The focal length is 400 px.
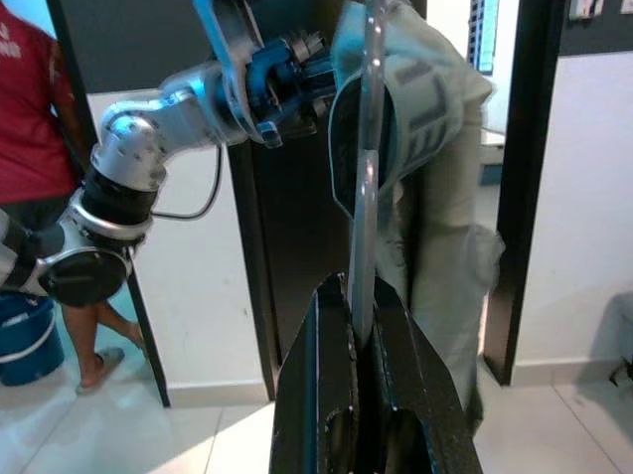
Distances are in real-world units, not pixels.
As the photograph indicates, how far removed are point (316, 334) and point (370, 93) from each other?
43mm

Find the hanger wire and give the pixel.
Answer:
[367,196]

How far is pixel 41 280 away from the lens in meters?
0.332

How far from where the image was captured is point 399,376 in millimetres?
68

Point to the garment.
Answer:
(436, 196)

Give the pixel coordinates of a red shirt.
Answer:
(29, 117)

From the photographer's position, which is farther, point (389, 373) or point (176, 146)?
point (176, 146)

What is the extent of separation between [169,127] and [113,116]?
49 mm

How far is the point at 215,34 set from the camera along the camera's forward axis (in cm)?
25.5

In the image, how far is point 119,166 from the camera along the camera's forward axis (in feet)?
1.057

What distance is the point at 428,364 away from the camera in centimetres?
7.0

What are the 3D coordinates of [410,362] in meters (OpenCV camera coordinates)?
(0.016, 0.022, 0.070)

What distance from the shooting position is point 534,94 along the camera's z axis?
0.947m

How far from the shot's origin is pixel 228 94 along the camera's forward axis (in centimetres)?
27.5

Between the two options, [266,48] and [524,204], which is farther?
[524,204]

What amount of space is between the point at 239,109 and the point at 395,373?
0.241 metres

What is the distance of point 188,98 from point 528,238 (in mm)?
971

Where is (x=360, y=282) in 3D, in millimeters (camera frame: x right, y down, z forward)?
(8, 9, 80)

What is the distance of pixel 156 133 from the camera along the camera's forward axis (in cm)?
31.3
